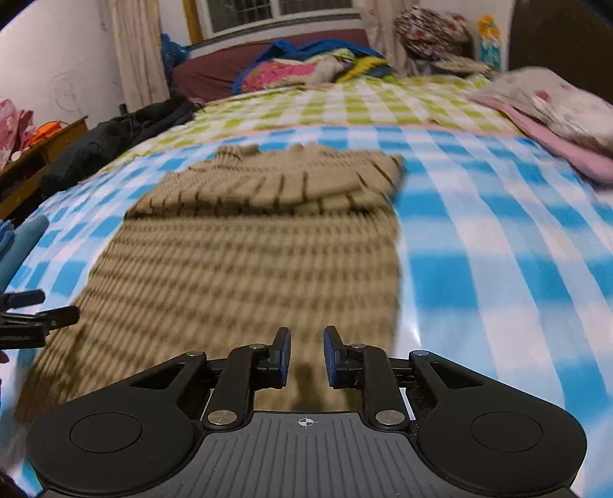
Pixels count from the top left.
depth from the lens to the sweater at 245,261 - 251 millimeters
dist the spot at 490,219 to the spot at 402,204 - 100 millimeters
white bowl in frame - false
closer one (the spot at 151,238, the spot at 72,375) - the spot at 72,375
